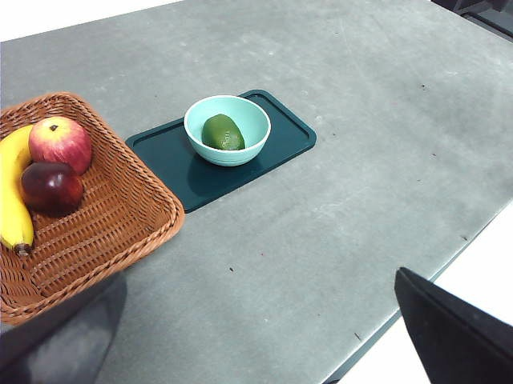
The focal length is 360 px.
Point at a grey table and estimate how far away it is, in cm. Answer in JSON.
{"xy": [337, 208], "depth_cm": 50.9}
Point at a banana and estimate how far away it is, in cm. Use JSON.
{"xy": [12, 193], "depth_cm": 41.1}
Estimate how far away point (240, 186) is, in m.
0.516
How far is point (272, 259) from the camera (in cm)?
44.8
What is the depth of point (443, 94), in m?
0.717
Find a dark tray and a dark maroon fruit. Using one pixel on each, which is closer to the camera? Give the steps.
Dark tray: pixel (284, 140), depth ≈ 58.2 cm
Dark maroon fruit: pixel (52, 188), depth ≈ 40.3 cm
Comparison: 40.3 < 58.2
Closer to the camera: dark maroon fruit
